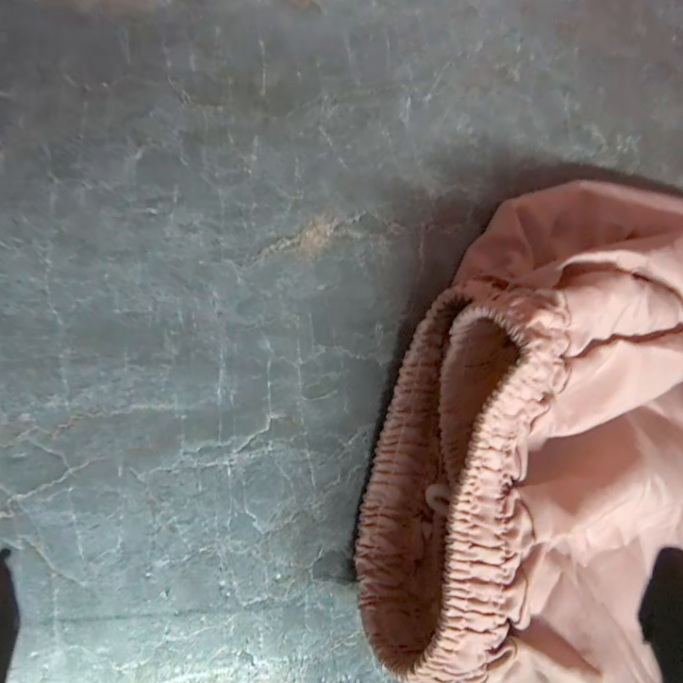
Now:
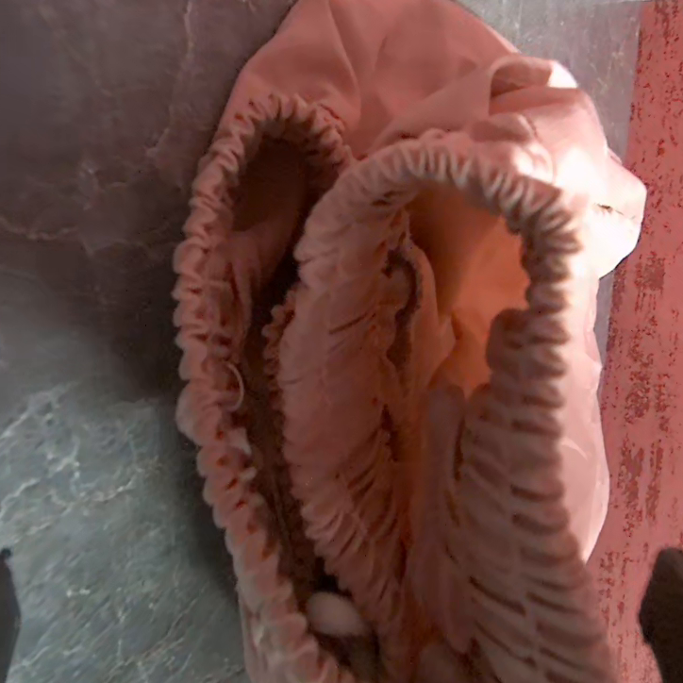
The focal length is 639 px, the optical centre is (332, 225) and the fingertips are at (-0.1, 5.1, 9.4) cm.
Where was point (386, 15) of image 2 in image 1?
[556, 204]
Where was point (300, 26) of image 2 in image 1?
[496, 226]
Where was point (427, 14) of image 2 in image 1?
[584, 198]
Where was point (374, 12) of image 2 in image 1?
[546, 205]
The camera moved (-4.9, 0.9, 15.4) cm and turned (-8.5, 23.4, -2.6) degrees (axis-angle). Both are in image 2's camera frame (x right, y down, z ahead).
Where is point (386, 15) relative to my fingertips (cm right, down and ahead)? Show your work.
Same point in image 1: (556, 204)
Lens distortion: small, but non-square pixels can throw off triangulation
Depth ~ 18.8 cm
Right of the camera ~ 1.6 cm
Down from the camera ~ -5.8 cm
Offset = (right, down, depth) - fingertips = (1.6, -5.8, 18.8) - (-0.1, 5.1, 9.4) = (1.7, -10.9, 9.4) cm
Between the fingers? no
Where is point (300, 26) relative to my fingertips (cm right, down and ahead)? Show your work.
Same point in image 1: (496, 226)
Lens distortion: small, but non-square pixels can throw off triangulation
Depth ~ 17.4 cm
Right of the camera ~ -0.9 cm
Down from the camera ~ -5.1 cm
Offset = (right, down, depth) - fingertips = (-0.9, -5.1, 17.4) - (-0.1, 5.1, 9.4) = (-0.8, -10.2, 8.0) cm
Between the fingers? no
